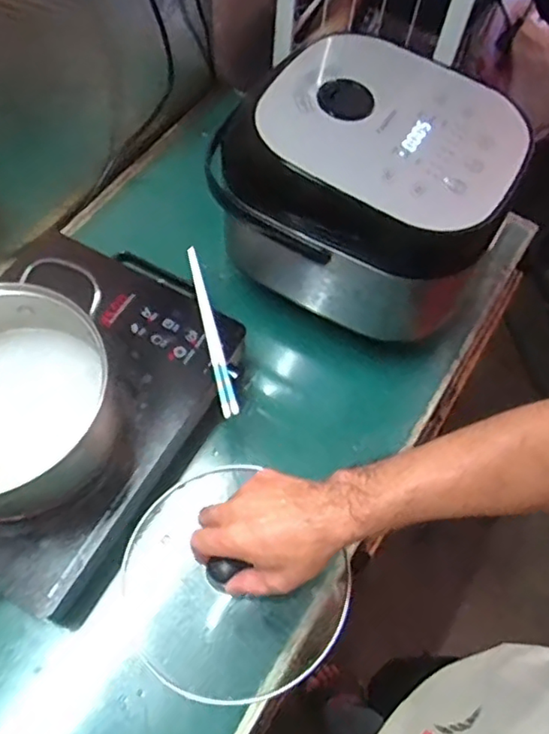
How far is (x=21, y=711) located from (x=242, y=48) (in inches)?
41.34

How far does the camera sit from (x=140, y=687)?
593 millimetres

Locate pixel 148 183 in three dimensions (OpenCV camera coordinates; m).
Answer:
(-0.218, -0.315, 1.039)

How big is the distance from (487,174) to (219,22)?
0.630 meters

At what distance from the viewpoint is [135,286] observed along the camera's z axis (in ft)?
2.525

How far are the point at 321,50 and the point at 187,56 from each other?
0.386m

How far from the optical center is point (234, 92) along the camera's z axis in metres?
1.064

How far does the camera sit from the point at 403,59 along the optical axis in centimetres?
71.5

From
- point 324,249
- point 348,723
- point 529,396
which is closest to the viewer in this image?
point 324,249

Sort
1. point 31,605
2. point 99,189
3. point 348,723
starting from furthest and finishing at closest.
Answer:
point 348,723 > point 99,189 > point 31,605

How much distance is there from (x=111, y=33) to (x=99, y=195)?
0.762 feet

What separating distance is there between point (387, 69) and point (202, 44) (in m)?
0.436

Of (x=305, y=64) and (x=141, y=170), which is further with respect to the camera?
(x=141, y=170)

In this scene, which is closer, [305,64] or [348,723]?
[305,64]

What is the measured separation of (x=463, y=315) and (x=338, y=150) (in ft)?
1.062

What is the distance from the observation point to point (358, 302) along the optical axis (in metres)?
0.714

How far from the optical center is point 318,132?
2.102 ft

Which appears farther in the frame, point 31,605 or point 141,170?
point 141,170

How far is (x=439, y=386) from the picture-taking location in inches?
31.80

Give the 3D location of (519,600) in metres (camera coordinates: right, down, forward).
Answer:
(0.491, 0.468, 1.205)

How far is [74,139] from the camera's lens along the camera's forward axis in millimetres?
867

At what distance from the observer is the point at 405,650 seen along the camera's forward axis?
50.56 inches

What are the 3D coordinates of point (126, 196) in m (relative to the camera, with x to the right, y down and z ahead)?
(-0.251, -0.289, 1.023)
